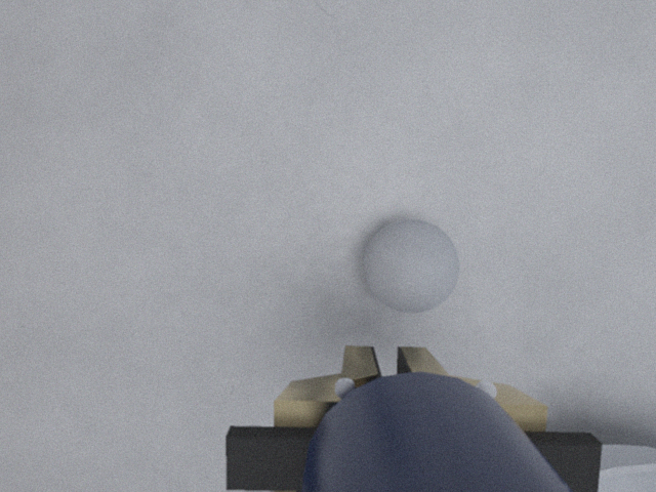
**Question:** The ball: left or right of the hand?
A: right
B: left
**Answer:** A: right

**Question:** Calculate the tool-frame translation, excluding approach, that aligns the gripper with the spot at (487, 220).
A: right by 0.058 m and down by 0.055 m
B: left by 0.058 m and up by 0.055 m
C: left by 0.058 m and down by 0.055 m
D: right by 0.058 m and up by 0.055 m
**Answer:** D: right by 0.058 m and up by 0.055 m

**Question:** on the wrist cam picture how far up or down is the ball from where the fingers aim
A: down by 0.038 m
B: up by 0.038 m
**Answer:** B: up by 0.038 m

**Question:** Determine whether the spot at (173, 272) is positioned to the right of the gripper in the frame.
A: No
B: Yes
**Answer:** A: No

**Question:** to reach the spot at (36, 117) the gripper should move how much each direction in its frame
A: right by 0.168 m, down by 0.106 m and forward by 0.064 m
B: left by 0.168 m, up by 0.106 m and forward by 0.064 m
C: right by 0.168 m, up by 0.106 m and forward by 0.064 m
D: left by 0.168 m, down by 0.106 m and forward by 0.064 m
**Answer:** B: left by 0.168 m, up by 0.106 m and forward by 0.064 m

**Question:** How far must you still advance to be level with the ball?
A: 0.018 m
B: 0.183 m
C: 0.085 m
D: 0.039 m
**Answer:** A: 0.018 m

